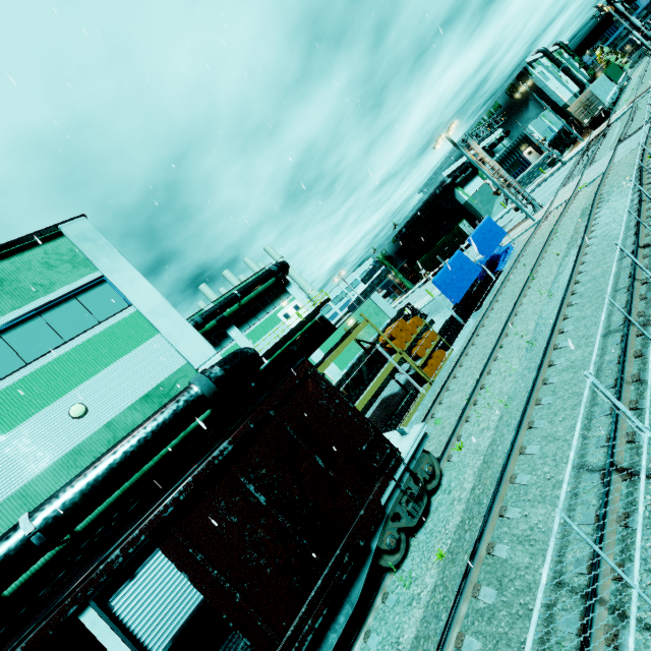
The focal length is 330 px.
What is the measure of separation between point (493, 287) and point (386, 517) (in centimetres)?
1722

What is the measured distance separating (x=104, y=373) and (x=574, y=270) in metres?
17.1

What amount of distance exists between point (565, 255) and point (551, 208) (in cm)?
1251

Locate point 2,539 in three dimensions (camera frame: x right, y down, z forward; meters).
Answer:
(-7.34, 4.87, 7.40)

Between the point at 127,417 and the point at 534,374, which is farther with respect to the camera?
the point at 127,417

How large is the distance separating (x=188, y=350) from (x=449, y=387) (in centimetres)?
1016

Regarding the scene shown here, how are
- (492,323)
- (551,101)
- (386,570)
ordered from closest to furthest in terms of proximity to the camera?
(386,570)
(492,323)
(551,101)

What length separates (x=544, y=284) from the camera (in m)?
14.0

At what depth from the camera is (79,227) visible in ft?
40.5

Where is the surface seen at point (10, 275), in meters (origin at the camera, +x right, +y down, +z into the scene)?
(-10.63, -1.70, 10.99)

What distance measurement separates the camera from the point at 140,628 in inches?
348

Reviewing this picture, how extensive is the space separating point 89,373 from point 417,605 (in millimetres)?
11164

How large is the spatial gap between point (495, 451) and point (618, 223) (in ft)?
37.0

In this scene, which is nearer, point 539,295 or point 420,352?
point 539,295

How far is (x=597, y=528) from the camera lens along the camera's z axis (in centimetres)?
465

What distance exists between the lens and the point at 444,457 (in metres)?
9.27

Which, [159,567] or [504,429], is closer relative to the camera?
[504,429]

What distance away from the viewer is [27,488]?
8969 mm

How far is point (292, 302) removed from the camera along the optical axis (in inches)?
1334

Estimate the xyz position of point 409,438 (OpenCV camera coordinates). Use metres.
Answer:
(2.21, 2.99, 8.58)

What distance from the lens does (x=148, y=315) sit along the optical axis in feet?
39.1

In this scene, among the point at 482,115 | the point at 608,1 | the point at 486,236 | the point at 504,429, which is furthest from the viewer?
the point at 482,115

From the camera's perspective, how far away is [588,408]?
6.79m
